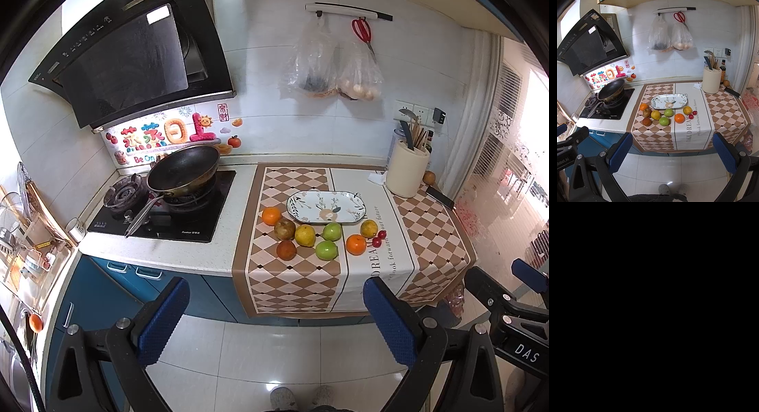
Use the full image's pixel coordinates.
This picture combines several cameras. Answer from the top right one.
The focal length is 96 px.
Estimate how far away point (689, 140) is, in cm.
62.4
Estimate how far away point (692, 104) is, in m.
0.705
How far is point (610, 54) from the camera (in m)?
0.640
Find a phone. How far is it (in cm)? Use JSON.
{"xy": [731, 92], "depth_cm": 75.0}
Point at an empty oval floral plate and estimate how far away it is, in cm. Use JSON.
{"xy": [668, 101], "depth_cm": 74.8}
